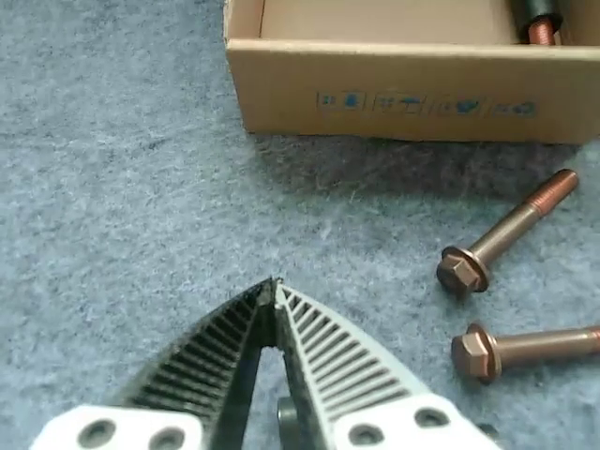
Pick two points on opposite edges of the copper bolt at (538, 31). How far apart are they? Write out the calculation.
Real size ≈ 1.0 cm
Edge pixels: (529, 31), (553, 31)
Apparent size = 553 − 529 = 24 px
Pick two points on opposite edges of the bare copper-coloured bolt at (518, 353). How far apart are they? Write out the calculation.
Real size ≈ 4.7 cm
Edge pixels: (451, 352), (584, 355)
Apparent size = √((584 − 451)² + (355 − 352)²) = 133 px
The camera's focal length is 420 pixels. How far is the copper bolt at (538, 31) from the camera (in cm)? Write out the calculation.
Depth = focal length × real size / apparent size = 420 × 1.0 / 24 = 17.5 cm
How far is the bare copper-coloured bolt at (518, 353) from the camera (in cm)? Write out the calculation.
Depth = focal length × real size / apparent size = 420 × 4.7 / 133 = 14.8 cm
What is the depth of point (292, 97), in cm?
16.6
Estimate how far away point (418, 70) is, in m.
0.149
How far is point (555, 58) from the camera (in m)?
0.140
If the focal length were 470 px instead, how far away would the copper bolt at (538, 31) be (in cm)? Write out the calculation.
Depth = focal length × real size / apparent size = 470 × 1.0 / 24 = 19.6 cm
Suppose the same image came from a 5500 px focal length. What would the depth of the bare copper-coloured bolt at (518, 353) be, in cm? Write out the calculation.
Depth = focal length × real size / apparent size = 5500 × 4.7 / 133 = 194.4 cm
